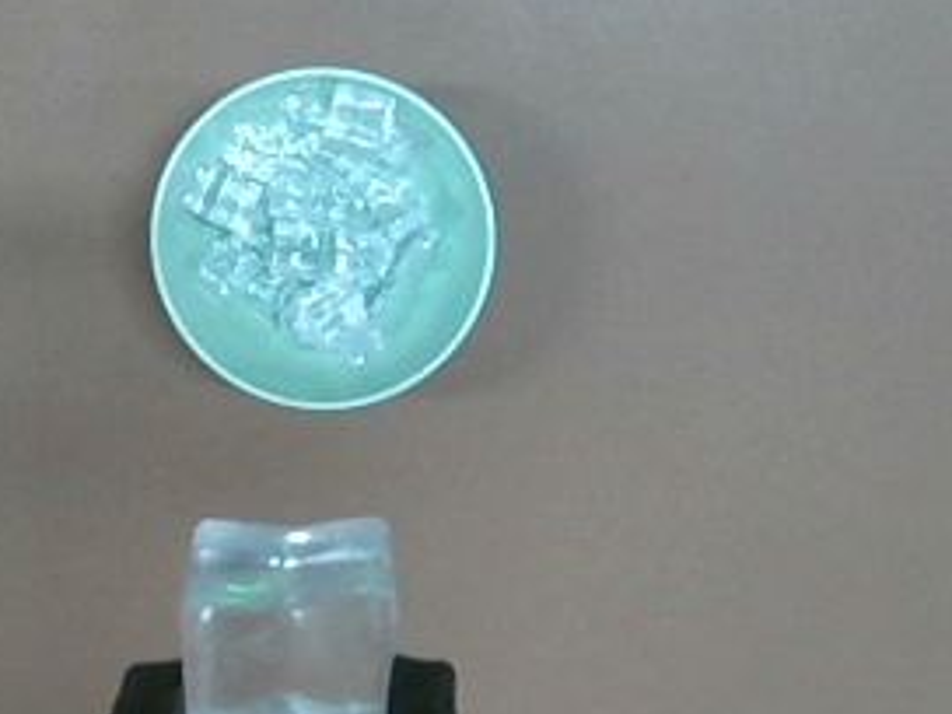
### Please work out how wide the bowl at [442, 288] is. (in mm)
It's about 136 mm across.

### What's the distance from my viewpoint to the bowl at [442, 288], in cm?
55.2 cm from the camera.

